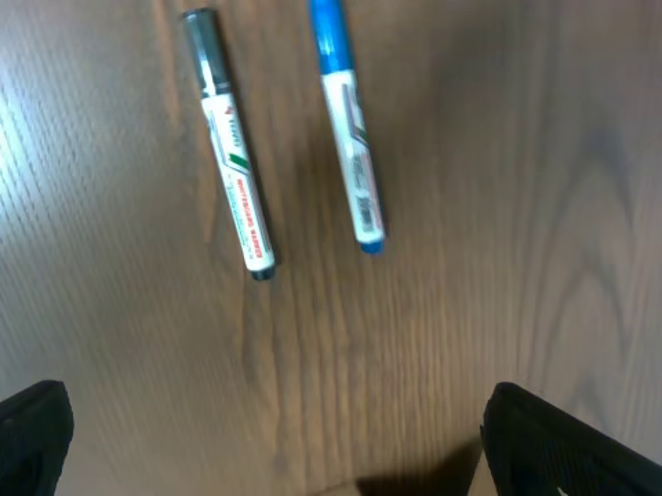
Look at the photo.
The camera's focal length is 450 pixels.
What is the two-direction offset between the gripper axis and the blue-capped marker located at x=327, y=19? 26 millimeters to the right, 77 millimeters up
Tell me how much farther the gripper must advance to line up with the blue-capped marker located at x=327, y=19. 171 millimeters
